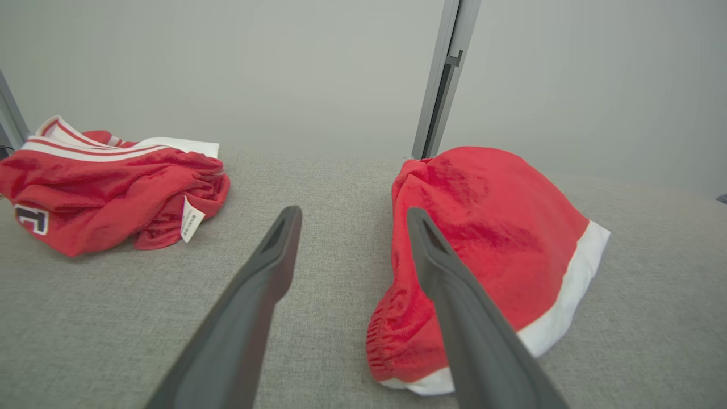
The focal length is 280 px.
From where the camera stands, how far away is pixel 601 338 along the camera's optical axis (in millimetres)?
187

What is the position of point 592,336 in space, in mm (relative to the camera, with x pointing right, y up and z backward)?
(161, -97, -187)

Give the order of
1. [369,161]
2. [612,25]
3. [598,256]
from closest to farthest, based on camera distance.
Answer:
1. [598,256]
2. [369,161]
3. [612,25]

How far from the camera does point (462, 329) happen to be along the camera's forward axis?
0.063 m

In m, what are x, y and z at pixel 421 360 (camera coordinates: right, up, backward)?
(0.028, -0.078, -0.131)

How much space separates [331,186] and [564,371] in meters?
0.254

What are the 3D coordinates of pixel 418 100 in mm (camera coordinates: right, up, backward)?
(132, 230, -655)

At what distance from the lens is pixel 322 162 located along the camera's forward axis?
1.238ft

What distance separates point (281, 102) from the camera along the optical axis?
643 mm

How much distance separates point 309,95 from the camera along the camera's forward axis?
2.088 ft

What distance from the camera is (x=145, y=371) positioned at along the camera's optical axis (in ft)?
0.483

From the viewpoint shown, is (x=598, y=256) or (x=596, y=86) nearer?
(x=598, y=256)

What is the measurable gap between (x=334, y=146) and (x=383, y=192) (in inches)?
16.37

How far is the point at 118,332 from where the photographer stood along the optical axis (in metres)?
0.162

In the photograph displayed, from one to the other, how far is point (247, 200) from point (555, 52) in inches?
28.37

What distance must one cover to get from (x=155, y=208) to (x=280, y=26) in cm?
50.5

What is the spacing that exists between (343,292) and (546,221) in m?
0.151

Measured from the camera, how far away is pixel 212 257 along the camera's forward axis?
214mm

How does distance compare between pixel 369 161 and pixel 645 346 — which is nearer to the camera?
pixel 645 346

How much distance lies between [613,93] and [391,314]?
851 millimetres

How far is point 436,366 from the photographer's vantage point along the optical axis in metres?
0.131

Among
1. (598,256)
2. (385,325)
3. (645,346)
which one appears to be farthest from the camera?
(598,256)

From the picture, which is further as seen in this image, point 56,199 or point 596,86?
point 596,86
